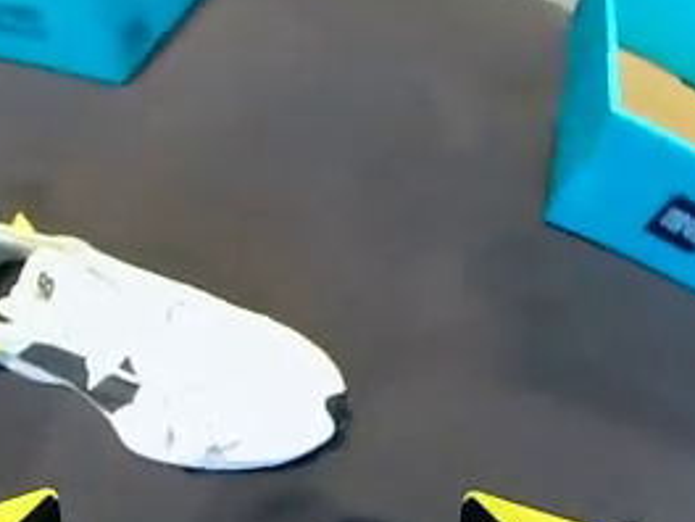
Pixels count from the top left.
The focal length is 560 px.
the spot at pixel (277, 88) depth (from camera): 50.0 cm
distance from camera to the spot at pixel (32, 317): 28.5 cm
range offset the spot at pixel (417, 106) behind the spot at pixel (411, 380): 11.8 cm
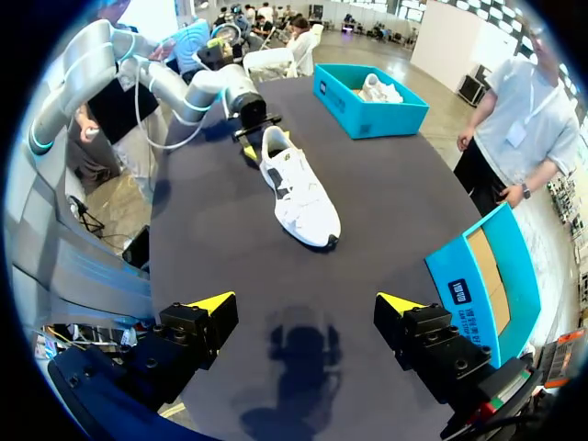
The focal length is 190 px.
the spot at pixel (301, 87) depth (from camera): 72.2 cm
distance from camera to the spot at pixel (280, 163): 38.3 cm
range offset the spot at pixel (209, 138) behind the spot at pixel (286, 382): 27.4 cm
